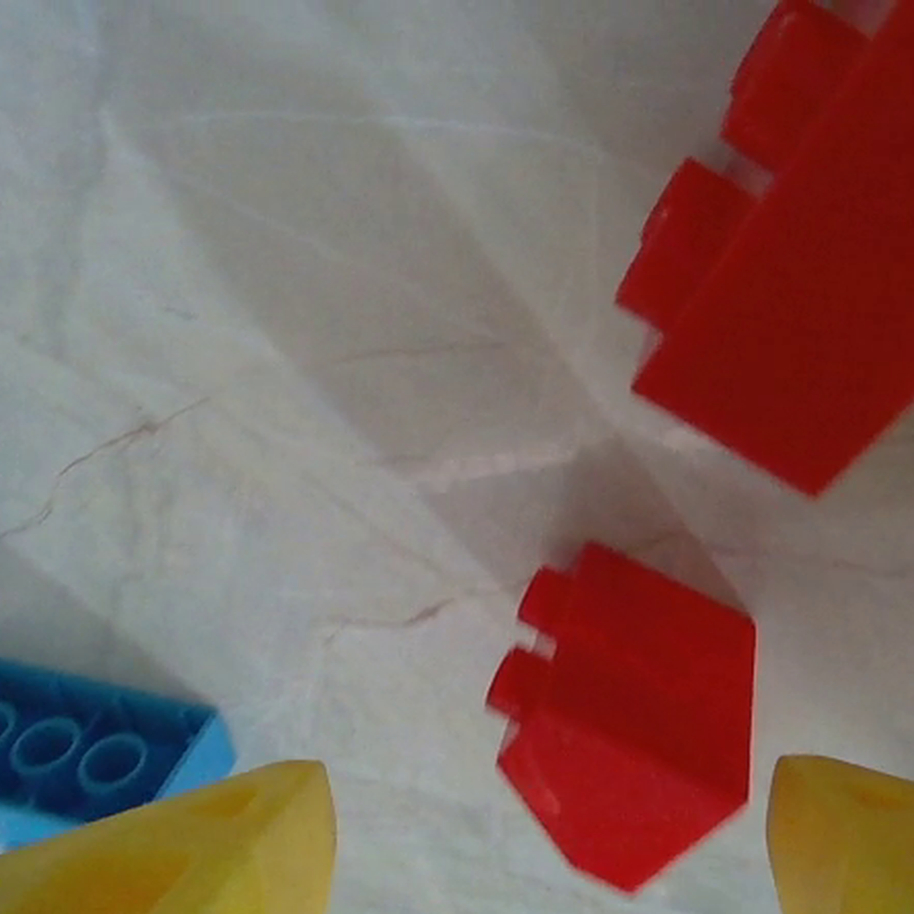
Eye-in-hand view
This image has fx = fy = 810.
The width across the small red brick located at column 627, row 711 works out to 3.4 centimetres.
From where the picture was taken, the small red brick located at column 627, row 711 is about 10.1 centimetres away.
